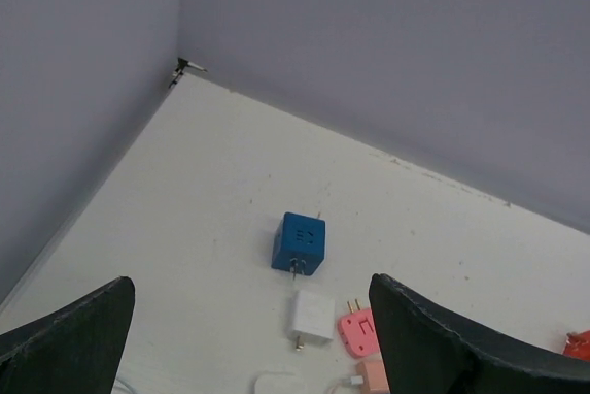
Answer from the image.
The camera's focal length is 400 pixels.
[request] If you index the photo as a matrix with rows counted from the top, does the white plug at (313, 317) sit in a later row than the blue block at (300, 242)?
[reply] Yes.
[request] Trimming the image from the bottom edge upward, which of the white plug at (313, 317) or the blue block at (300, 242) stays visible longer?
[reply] The blue block.
